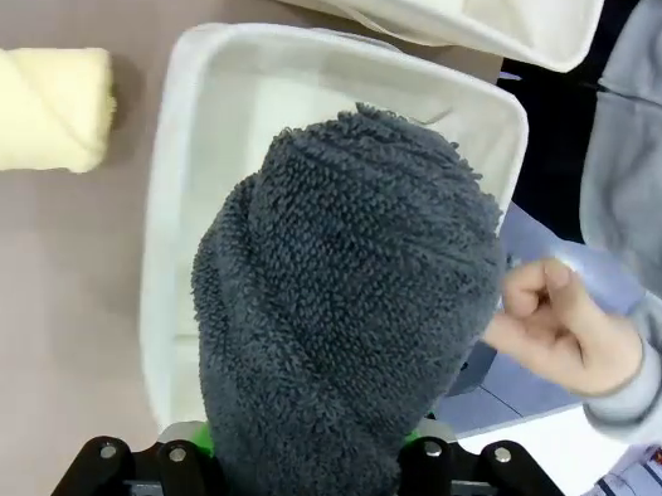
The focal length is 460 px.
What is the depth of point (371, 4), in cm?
21.1
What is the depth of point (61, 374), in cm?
36.5
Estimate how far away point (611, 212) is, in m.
0.47
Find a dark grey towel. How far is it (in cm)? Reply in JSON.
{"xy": [347, 272], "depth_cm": 8.7}
